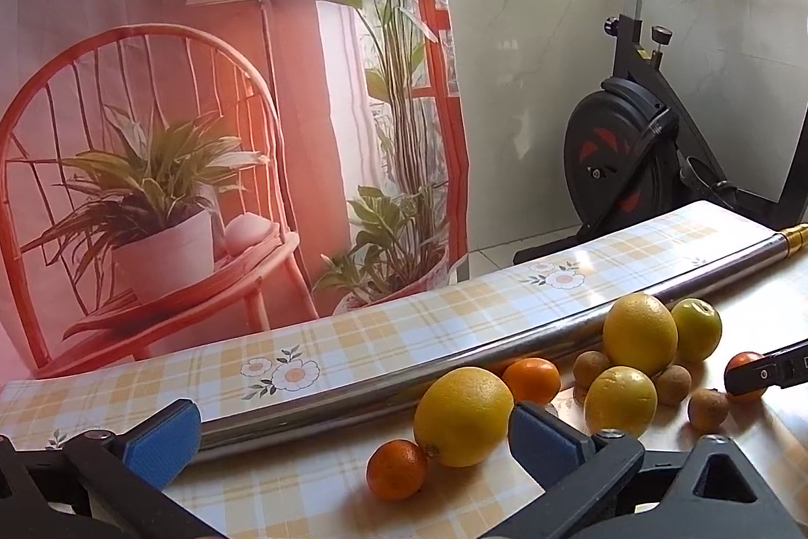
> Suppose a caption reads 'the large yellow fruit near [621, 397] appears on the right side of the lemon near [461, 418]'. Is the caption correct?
yes
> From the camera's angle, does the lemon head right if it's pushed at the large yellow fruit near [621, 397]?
yes
